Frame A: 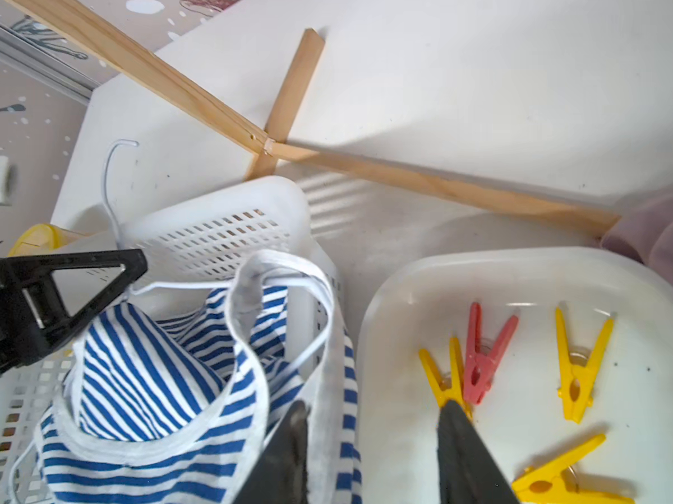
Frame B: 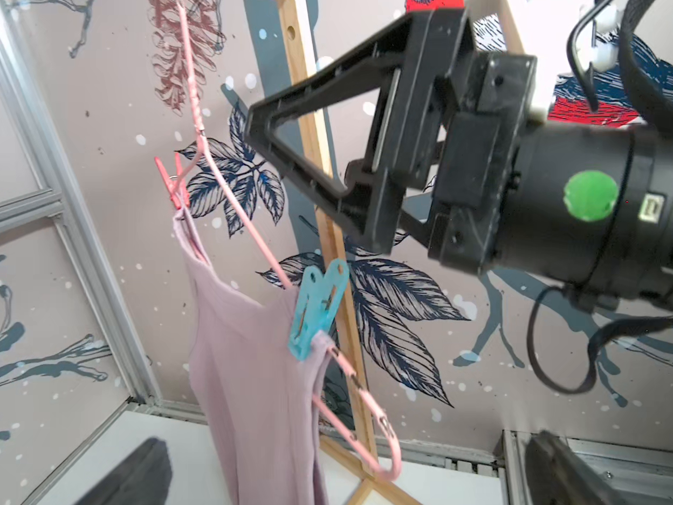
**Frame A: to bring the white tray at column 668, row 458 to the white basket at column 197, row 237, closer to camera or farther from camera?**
Farther.

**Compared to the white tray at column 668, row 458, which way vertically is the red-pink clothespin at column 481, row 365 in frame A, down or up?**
Up.

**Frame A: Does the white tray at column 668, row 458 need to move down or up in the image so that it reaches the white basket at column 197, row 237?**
Up.

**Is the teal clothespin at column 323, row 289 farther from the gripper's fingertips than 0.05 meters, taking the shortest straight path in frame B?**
Yes.

